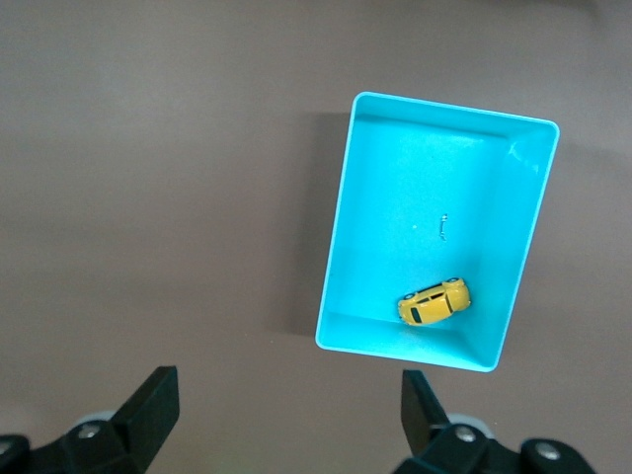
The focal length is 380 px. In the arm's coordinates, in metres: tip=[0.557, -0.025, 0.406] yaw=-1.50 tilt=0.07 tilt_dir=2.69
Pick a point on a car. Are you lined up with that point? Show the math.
Car: at (434, 303)
Going straight down, the gripper lands at: (317, 230)
Offset right in the picture ≈ 0.169 m
Offset up in the picture ≈ -0.103 m
Picture right, in the arm's axes = (cos(yaw), sin(yaw)) = (cos(-1.50), sin(-1.50)) = (0.071, -0.997)
Picture up, in the arm's axes = (-sin(yaw), cos(yaw)) = (0.997, 0.071)
Move = offset right · picture right + offset up · picture up = 0.169 · (0.071, -0.997) + (-0.103) · (0.997, 0.071) = (-0.091, -0.176) m
Goal = tip + move = (0.557, -0.025) + (-0.091, -0.176) = (0.466, -0.201) m
Length of the move = √((-0.091)² + (-0.176)²) = 0.198 m
Lined up (within 0.02 m)? 0.198 ≥ 0.02, so no
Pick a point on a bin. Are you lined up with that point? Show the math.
Bin: at (415, 187)
Going straight down, the gripper lands at: (317, 230)
Offset right in the picture ≈ 0.143 m
Offset up in the picture ≈ 0.063 m
Picture right, in the arm's axes = (cos(yaw), sin(yaw)) = (cos(-1.50), sin(-1.50)) = (0.071, -0.997)
Picture up, in the arm's axes = (-sin(yaw), cos(yaw)) = (0.997, 0.071)
Move = offset right · picture right + offset up · picture up = 0.143 · (0.071, -0.997) + 0.063 · (0.997, 0.071) = (0.073, -0.138) m
Goal = tip + move = (0.557, -0.025) + (0.073, -0.138) = (0.630, -0.163) m
Length of the move = √(0.073² + (-0.138)²) = 0.156 m
Lined up (within 0.02 m)? 0.156 ≥ 0.02, so no
